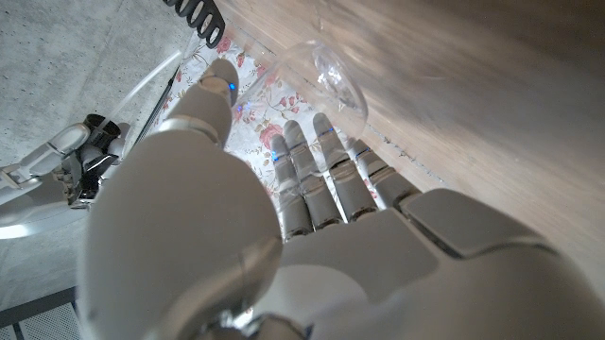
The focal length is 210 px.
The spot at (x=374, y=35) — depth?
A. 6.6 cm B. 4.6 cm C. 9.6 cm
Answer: C.
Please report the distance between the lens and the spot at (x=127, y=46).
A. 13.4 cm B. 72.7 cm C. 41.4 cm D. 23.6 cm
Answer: B.
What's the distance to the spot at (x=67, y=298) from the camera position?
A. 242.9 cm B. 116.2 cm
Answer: B.
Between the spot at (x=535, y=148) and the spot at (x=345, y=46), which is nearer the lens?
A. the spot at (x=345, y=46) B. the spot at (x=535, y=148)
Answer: B.
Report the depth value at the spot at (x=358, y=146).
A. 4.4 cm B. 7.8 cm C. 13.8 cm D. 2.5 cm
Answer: C.
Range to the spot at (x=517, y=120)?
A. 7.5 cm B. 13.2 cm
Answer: A.
